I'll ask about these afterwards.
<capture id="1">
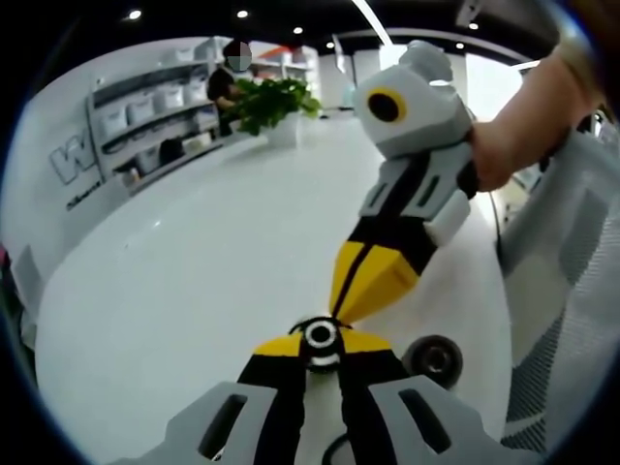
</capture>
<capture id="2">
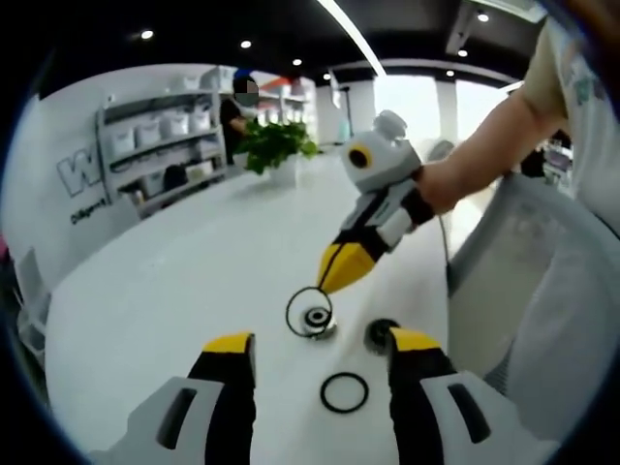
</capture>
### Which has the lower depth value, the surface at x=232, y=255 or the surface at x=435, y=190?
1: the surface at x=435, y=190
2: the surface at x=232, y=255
1

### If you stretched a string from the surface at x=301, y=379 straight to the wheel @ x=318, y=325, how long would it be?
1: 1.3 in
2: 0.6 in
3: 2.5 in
3

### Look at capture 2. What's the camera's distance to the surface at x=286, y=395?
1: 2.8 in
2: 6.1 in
2

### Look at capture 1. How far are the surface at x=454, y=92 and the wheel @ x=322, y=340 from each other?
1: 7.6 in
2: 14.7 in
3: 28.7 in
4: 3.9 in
1

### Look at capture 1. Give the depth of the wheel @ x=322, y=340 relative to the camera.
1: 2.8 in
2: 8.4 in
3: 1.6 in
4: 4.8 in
4

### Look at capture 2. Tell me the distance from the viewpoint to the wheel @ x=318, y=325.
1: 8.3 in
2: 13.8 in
1

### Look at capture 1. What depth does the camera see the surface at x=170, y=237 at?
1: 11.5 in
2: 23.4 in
1

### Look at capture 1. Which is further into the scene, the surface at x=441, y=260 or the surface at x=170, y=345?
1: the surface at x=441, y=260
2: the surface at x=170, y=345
1

